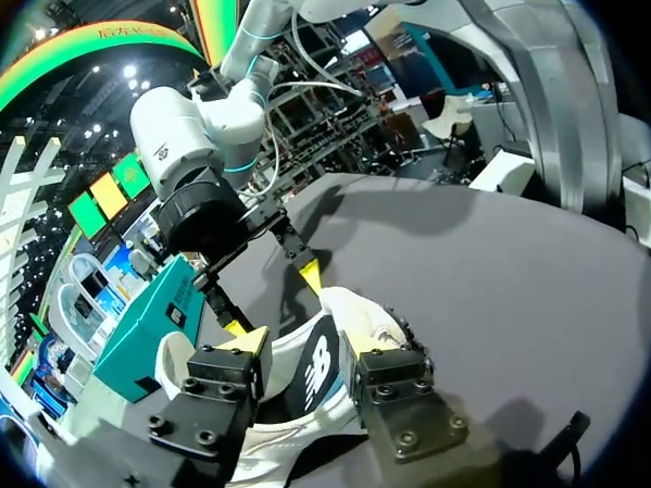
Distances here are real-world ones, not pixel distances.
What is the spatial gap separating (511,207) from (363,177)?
47.0 cm

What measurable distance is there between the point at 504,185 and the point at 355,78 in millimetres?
2387

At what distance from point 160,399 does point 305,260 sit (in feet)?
1.531

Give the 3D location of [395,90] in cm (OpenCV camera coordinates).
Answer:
(148.9, -319.9, 388.6)

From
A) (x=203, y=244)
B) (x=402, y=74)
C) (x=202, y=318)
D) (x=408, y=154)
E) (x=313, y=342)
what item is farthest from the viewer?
(x=402, y=74)

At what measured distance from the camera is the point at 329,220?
1.809 ft

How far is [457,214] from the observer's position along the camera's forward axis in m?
0.307

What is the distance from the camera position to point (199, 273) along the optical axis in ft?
0.805

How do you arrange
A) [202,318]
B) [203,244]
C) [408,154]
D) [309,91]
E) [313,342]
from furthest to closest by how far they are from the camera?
[408,154], [309,91], [202,318], [203,244], [313,342]

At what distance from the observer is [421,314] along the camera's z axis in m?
0.222

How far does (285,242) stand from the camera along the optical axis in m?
0.228

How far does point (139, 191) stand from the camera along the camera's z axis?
4822 millimetres

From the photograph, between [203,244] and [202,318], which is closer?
[203,244]

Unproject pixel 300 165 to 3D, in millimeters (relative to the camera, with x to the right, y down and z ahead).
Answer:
(-252, -805, 2265)

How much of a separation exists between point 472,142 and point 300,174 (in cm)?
187.0

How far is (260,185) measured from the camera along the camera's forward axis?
236.4 cm

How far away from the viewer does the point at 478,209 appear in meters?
0.286

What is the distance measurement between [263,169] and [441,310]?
2.359m

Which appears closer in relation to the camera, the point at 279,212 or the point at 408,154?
the point at 279,212

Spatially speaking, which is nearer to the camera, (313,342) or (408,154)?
(313,342)

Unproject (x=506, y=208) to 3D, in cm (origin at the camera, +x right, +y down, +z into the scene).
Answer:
(25.8, -5.1, 24.9)

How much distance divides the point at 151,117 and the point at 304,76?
2448 mm

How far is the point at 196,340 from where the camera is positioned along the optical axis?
430mm
